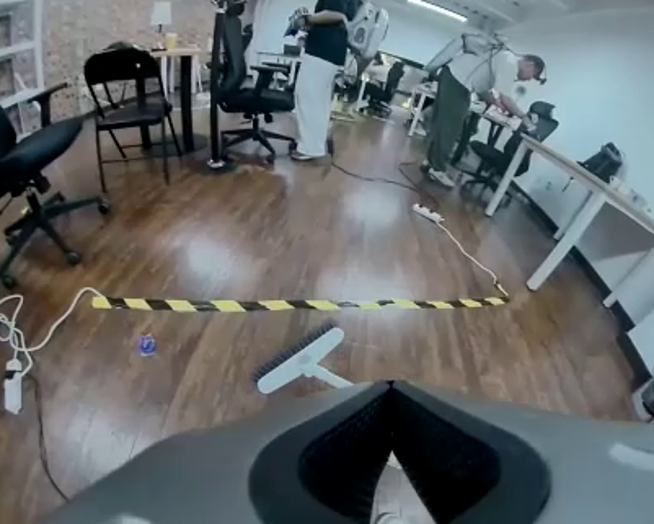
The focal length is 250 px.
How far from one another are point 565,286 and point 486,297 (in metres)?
0.896

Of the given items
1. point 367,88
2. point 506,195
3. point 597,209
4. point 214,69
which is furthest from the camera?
point 367,88

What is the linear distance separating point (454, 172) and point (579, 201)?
4.786ft

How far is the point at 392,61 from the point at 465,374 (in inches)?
238.11

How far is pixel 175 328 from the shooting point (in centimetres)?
80.3

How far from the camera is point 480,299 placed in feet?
3.517

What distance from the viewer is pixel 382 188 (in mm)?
1828

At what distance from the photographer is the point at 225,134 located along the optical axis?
1.999 m

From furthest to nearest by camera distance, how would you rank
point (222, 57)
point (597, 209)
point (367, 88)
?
point (367, 88), point (222, 57), point (597, 209)

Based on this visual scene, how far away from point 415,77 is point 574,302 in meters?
5.601

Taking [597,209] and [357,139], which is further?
[357,139]

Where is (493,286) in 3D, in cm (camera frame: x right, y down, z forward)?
(91.6, 13.8, 115.9)

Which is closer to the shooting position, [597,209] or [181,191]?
[597,209]

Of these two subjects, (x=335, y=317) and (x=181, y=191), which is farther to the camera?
(x=181, y=191)

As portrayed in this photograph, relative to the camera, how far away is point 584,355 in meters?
0.827

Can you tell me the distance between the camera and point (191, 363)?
0.727 m

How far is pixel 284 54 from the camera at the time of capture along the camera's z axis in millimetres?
4382

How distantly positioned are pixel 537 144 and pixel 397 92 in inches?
183.77

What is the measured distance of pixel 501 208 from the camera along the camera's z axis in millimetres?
2065

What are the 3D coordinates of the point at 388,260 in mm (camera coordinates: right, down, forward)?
(308, -9, 1203)

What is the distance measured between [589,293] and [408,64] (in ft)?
18.409

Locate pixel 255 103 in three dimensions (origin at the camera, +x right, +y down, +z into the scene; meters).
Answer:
(-0.560, -1.136, 1.641)

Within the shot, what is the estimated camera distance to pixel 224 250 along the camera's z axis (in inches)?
43.57
